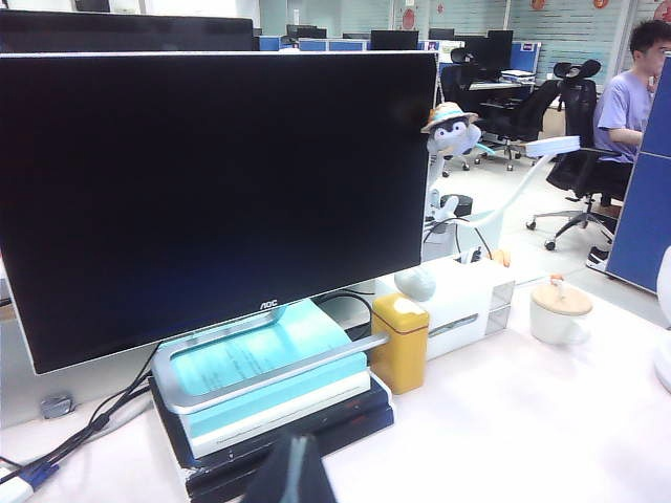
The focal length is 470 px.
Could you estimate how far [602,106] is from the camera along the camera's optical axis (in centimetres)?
294.6

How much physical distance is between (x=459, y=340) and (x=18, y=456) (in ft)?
2.267

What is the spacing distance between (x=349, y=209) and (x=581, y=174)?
287.9 cm

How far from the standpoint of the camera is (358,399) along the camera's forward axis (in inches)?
26.43

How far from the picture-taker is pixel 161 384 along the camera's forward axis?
617 mm

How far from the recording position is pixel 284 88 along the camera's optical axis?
536mm

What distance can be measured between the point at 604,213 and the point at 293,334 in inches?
129.10

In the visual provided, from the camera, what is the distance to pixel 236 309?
0.612 meters

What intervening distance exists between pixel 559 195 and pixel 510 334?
372.1cm

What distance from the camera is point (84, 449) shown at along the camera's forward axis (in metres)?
0.649

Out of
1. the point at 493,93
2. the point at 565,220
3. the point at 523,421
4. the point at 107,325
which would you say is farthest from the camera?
the point at 493,93

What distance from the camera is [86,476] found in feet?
1.994

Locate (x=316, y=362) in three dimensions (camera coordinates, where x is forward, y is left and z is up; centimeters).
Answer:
(66.1, 3.9, -15.2)

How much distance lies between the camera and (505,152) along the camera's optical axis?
5.611m

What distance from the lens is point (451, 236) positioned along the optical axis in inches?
39.39

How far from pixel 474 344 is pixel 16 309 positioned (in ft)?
2.313

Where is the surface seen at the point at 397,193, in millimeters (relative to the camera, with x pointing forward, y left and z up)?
(679, -76, 85)

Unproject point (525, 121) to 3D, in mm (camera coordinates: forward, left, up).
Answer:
(4493, -1703, 1239)

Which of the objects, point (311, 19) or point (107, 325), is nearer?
point (107, 325)

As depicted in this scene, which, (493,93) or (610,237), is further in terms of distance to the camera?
(493,93)

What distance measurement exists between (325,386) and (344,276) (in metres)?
0.155

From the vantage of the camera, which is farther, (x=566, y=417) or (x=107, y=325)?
(x=566, y=417)

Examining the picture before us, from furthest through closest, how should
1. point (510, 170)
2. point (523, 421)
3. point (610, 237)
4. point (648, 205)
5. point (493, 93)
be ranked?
point (510, 170), point (493, 93), point (610, 237), point (648, 205), point (523, 421)
